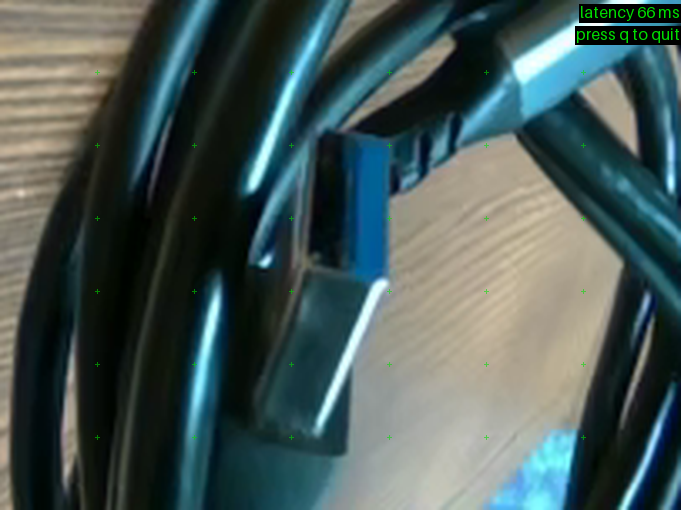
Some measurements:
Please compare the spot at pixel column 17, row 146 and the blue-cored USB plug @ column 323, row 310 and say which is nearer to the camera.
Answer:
the blue-cored USB plug @ column 323, row 310
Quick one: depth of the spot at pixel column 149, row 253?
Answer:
8.1 cm
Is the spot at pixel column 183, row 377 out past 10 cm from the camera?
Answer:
nope
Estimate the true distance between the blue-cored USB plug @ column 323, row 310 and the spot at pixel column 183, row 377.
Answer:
1.1 cm
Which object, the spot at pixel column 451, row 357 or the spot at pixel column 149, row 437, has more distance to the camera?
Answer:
the spot at pixel column 451, row 357
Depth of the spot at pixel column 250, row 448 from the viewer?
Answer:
8.0 cm
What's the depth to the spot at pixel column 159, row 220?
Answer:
8.1 cm
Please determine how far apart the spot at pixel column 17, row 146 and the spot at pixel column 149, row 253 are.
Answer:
13.9 cm
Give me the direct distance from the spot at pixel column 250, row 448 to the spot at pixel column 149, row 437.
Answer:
0.8 cm
